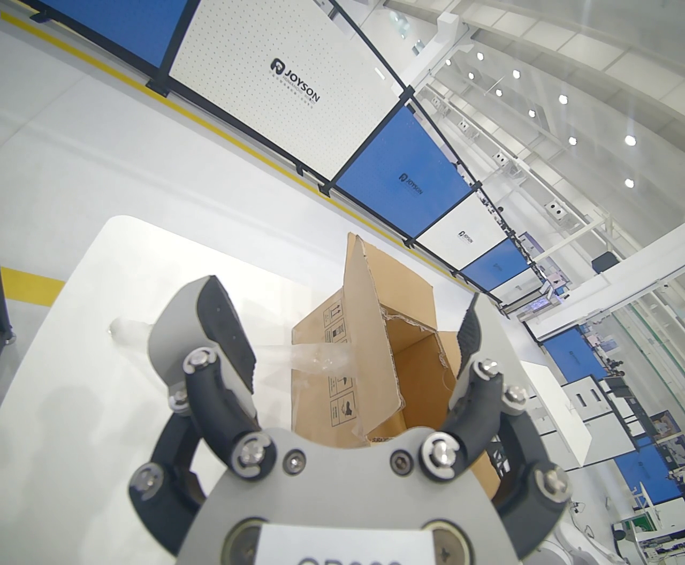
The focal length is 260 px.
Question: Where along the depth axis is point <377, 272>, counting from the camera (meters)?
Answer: 0.50 meters

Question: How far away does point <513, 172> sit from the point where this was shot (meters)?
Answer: 5.65 meters

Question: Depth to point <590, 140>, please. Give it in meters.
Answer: 4.78 meters

